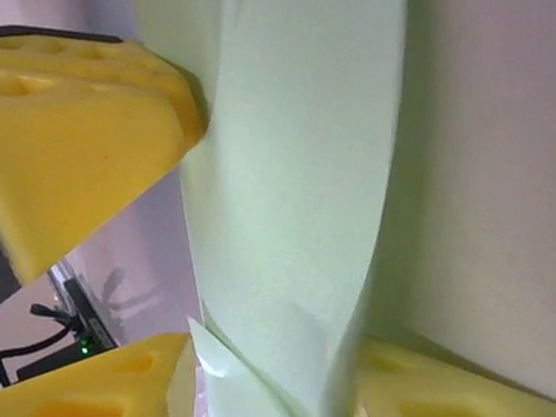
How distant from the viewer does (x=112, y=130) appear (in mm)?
108

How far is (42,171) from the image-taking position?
4.08 inches

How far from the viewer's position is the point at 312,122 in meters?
0.090

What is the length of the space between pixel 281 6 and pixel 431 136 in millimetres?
31

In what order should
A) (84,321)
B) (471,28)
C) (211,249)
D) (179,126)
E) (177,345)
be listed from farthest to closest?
1. (84,321)
2. (211,249)
3. (179,126)
4. (177,345)
5. (471,28)

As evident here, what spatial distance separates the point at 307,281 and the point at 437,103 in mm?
49

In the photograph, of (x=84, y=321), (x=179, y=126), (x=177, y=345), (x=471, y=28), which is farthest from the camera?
(x=84, y=321)

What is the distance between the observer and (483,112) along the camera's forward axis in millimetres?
64

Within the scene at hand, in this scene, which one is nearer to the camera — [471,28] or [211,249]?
[471,28]

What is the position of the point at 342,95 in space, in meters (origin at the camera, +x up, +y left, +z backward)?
(0.016, -0.009, -0.082)

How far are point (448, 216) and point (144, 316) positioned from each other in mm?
236

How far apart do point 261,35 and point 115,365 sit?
5.3 cm

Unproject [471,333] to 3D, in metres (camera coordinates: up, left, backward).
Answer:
(-0.016, -0.025, -0.081)

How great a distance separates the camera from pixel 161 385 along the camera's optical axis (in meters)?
0.075

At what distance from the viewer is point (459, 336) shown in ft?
0.274

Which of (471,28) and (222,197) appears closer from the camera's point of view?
(471,28)

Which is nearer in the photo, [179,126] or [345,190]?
[345,190]

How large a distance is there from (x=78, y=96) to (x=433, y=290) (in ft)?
0.225

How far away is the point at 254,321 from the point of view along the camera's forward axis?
13.3cm

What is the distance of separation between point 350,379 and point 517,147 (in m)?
0.037

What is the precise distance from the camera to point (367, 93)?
78 millimetres

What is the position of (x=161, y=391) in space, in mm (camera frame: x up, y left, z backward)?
(-22, 14, -73)

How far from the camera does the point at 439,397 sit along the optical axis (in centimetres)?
7.5
